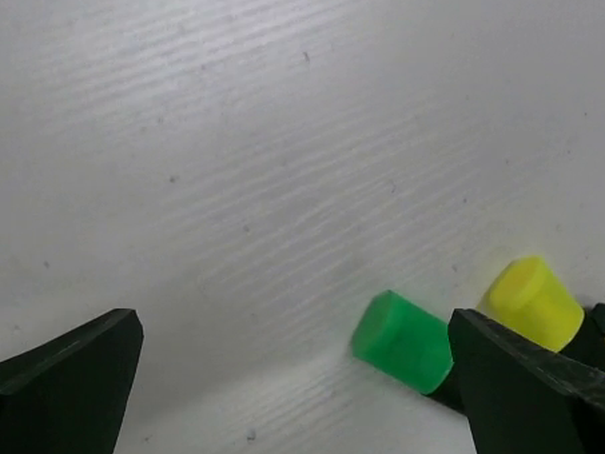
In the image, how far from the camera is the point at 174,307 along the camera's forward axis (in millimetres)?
168

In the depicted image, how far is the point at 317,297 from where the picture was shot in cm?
18.2

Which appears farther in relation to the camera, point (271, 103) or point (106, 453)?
point (271, 103)

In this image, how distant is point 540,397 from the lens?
0.297ft

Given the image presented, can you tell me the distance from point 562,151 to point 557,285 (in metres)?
0.055

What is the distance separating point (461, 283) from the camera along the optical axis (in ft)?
0.648

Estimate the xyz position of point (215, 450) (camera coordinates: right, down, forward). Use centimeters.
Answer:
(-3.0, 7.6, 17.3)

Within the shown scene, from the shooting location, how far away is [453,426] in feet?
0.653

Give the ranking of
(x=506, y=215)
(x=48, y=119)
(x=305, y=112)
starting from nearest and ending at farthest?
(x=48, y=119) < (x=305, y=112) < (x=506, y=215)

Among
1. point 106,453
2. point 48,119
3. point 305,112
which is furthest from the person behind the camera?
point 305,112

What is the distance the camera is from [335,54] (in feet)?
0.593

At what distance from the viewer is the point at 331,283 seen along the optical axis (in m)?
0.183

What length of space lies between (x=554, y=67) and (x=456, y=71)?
1.75 inches

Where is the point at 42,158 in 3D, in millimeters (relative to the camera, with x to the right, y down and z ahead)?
(-77, -20, 157)

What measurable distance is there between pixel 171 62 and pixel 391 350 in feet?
0.383

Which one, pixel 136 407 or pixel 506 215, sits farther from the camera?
pixel 506 215

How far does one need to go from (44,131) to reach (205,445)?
112 millimetres

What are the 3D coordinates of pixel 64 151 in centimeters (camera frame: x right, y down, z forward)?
(-7.1, -2.2, 15.8)

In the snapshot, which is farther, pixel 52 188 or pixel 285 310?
pixel 285 310

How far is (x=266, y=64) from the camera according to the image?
6.86 inches

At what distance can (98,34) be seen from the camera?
0.525ft

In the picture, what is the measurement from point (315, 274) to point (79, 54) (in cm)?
10.0

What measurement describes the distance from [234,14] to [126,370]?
0.374 ft
